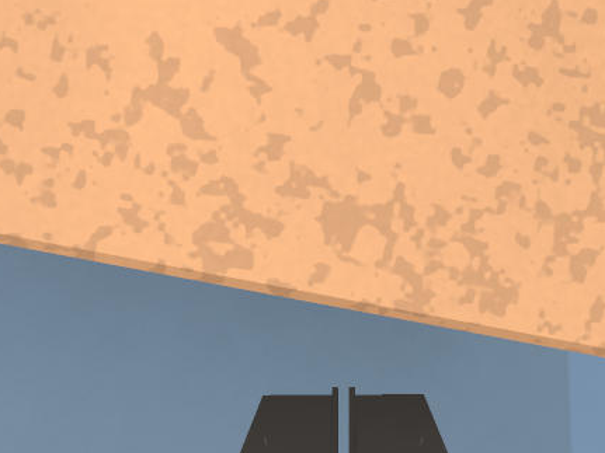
Operator: How far is the spot at (250, 341) located from the box seen at (320, 101)?
a) 10cm
b) 5cm
Robot: a) 10cm
Operator: Compute the norm of the vector from the spot at (194, 418) to the spot at (346, 316).
a) 5cm
b) 2cm
c) 3cm
d) 1cm
Robot: c) 3cm
Operator: For this image, is the camera closer to the spot at (591, 424) or not, when compared with the box seen at (320, 101)?
a) Yes
b) No
Robot: b) No
